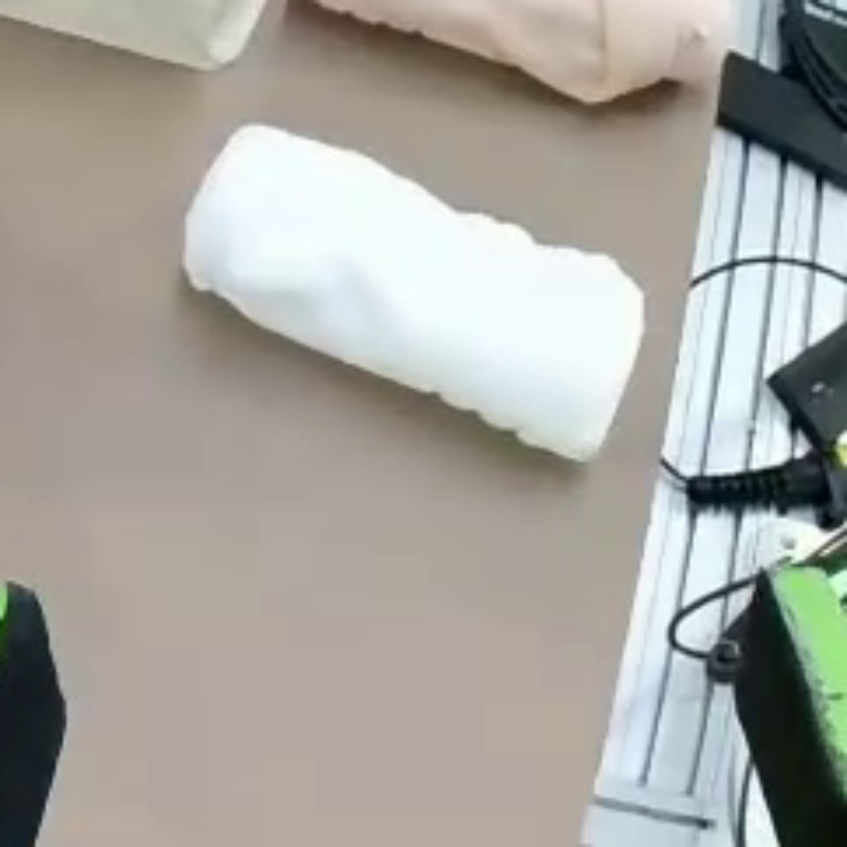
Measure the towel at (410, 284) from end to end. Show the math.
Physical size ≈ 20.6 cm
Opposite edges: (199, 195), (628, 376)
Size in the image = √((628 - 199)² + (376 - 195)²) = 466 px
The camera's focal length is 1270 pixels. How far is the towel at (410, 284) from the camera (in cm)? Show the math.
Distance from the camera = focal length · physical size / size in the image = 1270 · 20.6 / 466 = 56.1 cm
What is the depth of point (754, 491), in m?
0.754
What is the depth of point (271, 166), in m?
0.564
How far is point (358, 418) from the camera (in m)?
0.599
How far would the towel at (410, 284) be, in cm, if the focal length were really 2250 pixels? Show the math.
Distance from the camera = focal length · physical size / size in the image = 2250 · 20.6 / 466 = 99.5 cm
